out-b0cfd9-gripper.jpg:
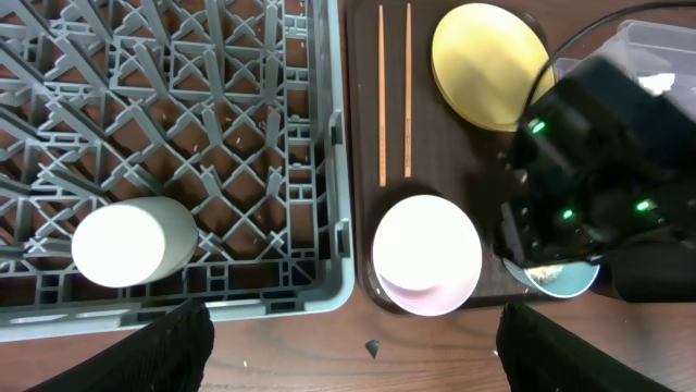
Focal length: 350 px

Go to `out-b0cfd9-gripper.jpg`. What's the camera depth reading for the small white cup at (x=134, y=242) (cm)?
Looks like 23.7 centimetres.
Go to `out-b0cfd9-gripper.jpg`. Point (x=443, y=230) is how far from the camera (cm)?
Roughly 38.7 centimetres from the viewpoint.
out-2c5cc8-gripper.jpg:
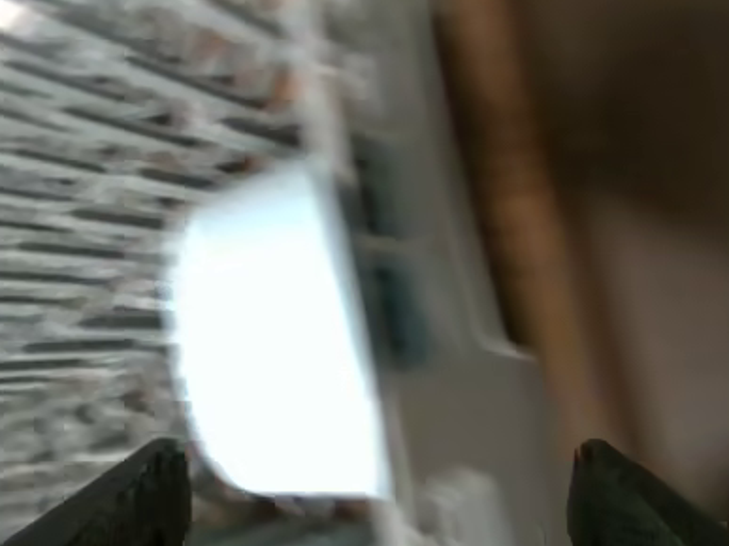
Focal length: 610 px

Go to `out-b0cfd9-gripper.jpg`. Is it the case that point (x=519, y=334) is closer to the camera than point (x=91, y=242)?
Yes
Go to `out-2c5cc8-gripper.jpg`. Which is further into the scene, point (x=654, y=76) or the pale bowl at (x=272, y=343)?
I think point (x=654, y=76).
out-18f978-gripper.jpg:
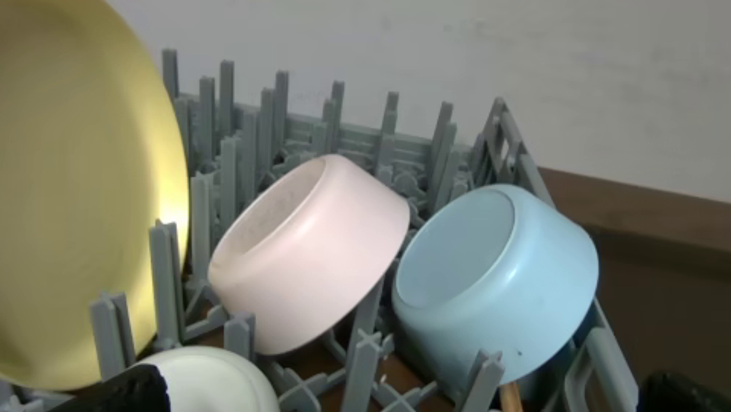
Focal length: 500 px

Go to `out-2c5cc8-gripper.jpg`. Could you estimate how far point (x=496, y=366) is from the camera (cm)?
It's roughly 21.1 centimetres from the lens.
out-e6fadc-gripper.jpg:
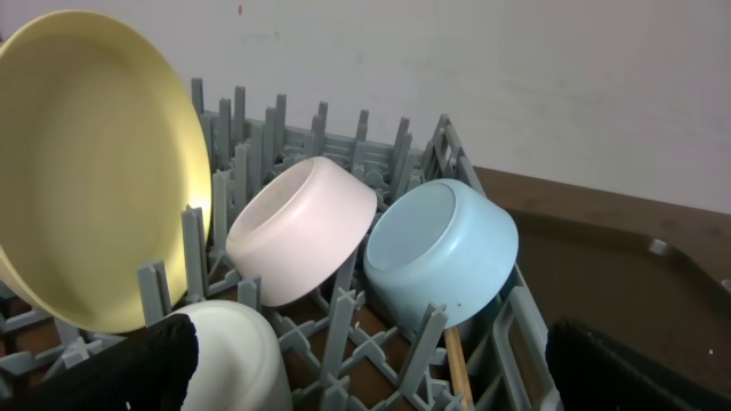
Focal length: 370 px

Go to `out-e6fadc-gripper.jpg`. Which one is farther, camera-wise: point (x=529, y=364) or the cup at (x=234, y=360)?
Point (x=529, y=364), by depth.
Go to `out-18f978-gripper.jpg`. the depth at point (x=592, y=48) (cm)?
About 54.5 centimetres.
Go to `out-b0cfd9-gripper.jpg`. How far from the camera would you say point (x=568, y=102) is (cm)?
Looks like 23.4 centimetres.
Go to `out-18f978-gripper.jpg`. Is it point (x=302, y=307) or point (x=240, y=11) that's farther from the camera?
The more distant is point (x=240, y=11).
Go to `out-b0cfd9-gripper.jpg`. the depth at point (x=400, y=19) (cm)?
It's roughly 45.7 centimetres from the lens.
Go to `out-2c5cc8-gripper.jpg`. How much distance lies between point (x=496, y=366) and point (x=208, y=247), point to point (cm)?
My estimate is 10.5 centimetres.
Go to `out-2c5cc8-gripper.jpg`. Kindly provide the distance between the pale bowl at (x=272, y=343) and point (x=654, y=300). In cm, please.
13.6 centimetres
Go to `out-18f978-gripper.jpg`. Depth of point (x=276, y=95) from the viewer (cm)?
49.6 centimetres or so.
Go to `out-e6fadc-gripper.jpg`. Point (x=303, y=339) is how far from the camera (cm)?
It's 25.7 centimetres away.
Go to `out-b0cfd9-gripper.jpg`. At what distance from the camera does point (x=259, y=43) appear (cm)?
Point (x=259, y=43) sits about 38.4 centimetres away.
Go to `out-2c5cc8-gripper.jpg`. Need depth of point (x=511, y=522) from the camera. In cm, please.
It's about 18.9 centimetres away.
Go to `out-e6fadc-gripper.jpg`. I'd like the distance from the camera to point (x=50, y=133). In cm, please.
Its depth is about 19.4 centimetres.
